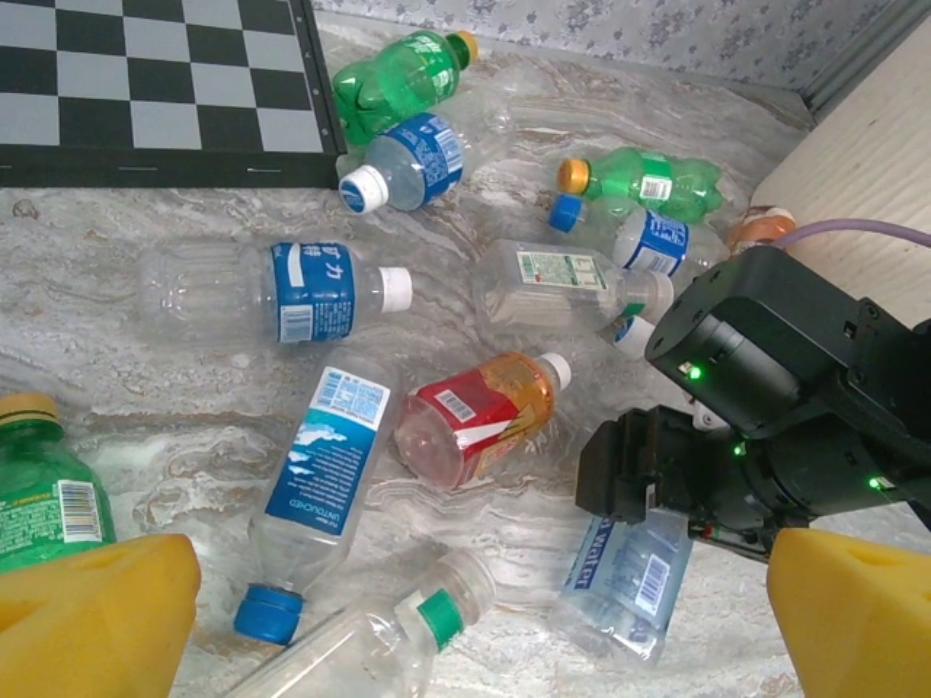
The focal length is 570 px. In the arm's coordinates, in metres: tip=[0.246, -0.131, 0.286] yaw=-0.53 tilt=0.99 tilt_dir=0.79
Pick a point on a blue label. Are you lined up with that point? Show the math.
Blue label: at (314, 279)
Going straight down, the gripper lands at: (322, 629)
Offset right in the picture ≈ -0.029 m
Offset up in the picture ≈ 0.187 m
Picture right, in the arm's axes = (cos(yaw), sin(yaw)) = (cos(-0.53), sin(-0.53)) = (0.863, -0.506)
Picture up, in the arm's axes = (-sin(yaw), cos(yaw)) = (0.506, 0.863)
Move = offset right · picture right + offset up · picture up = -0.029 · (0.863, -0.506) + 0.187 · (0.506, 0.863) = (0.070, 0.176) m
Target = tip + move = (0.246, -0.131) + (0.070, 0.176) = (0.316, 0.045) m
Length of the move = √(0.070² + 0.176²) = 0.189 m
Lined up (within 0.02 m)? 0.189 ≥ 0.02, so no
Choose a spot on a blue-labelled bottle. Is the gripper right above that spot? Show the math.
Blue-labelled bottle: at (306, 516)
Going straight down, the gripper lands at: (322, 629)
Offset right in the picture ≈ -0.015 m
Offset up in the picture ≈ 0.051 m
Picture right, in the arm's axes = (cos(yaw), sin(yaw)) = (cos(-0.53), sin(-0.53)) = (0.863, -0.506)
Picture up, in the arm's axes = (-sin(yaw), cos(yaw)) = (0.506, 0.863)
Move = offset right · picture right + offset up · picture up = -0.015 · (0.863, -0.506) + 0.051 · (0.506, 0.863) = (0.013, 0.052) m
Target = tip + move = (0.246, -0.131) + (0.013, 0.052) = (0.259, -0.079) m
Length of the move = √(0.013² + 0.052²) = 0.054 m
Lined up (within 0.02 m)? 0.054 ≥ 0.02, so no
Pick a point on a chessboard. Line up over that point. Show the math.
Chessboard: at (127, 93)
Going straight down, the gripper lands at: (322, 629)
Offset right in the picture ≈ -0.168 m
Offset up in the picture ≈ 0.316 m
Picture right, in the arm's axes = (cos(yaw), sin(yaw)) = (cos(-0.53), sin(-0.53)) = (0.863, -0.506)
Picture up, in the arm's axes = (-sin(yaw), cos(yaw)) = (0.506, 0.863)
Move = offset right · picture right + offset up · picture up = -0.168 · (0.863, -0.506) + 0.316 · (0.506, 0.863) = (0.015, 0.358) m
Target = tip + move = (0.246, -0.131) + (0.015, 0.358) = (0.261, 0.227) m
Length of the move = √(0.015² + 0.358²) = 0.358 m
Lined up already (within 0.02 m)? 0.358 ≥ 0.02, so no
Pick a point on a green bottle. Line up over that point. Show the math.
Green bottle: at (383, 90)
Going straight down, the gripper lands at: (322, 629)
Offset right in the picture ≈ -0.003 m
Offset up in the picture ≈ 0.375 m
Picture right, in the arm's axes = (cos(yaw), sin(yaw)) = (cos(-0.53), sin(-0.53)) = (0.863, -0.506)
Picture up, in the arm's axes = (-sin(yaw), cos(yaw)) = (0.506, 0.863)
Move = offset right · picture right + offset up · picture up = -0.003 · (0.863, -0.506) + 0.375 · (0.506, 0.863) = (0.187, 0.325) m
Target = tip + move = (0.246, -0.131) + (0.187, 0.325) = (0.433, 0.194) m
Length of the move = √(0.187² + 0.325²) = 0.375 m
Lined up already (within 0.02 m)? 0.375 ≥ 0.02, so no
